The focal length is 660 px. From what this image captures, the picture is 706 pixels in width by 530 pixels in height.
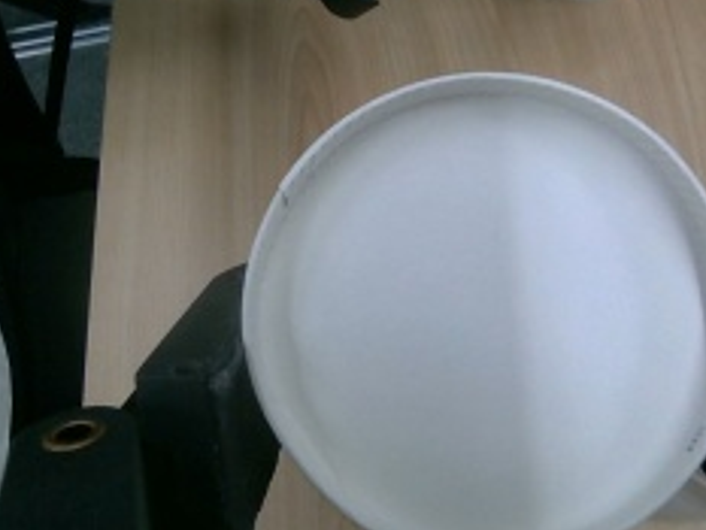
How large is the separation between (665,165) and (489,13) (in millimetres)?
353

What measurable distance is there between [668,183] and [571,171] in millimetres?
12

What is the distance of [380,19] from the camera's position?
41.0 cm

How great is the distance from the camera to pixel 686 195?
0.075 metres

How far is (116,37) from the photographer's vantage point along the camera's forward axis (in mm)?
445

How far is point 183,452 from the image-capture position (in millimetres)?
73

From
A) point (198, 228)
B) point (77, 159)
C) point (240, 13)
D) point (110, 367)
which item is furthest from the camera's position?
point (77, 159)

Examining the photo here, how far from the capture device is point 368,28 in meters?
0.409

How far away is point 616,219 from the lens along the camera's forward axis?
7.8cm

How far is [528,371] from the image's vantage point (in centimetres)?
7.7

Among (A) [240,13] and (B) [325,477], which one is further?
(A) [240,13]

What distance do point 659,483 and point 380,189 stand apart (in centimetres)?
4.8

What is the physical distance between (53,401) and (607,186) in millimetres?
363

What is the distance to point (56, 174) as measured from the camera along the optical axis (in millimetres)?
506

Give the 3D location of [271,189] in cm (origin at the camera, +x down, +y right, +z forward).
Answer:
(-4.2, -4.4, 37.4)

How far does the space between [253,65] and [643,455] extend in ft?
1.255

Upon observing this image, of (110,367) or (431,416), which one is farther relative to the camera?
(110,367)

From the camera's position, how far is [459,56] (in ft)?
1.270

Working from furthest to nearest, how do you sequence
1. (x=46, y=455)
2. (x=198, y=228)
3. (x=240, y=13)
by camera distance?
(x=240, y=13) > (x=198, y=228) > (x=46, y=455)

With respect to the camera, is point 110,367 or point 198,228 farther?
point 198,228

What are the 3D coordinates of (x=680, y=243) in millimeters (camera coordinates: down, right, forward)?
(-3, 40, 77)

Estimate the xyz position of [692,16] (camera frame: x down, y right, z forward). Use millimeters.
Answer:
(-147, 200, 367)

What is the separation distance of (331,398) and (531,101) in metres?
0.044
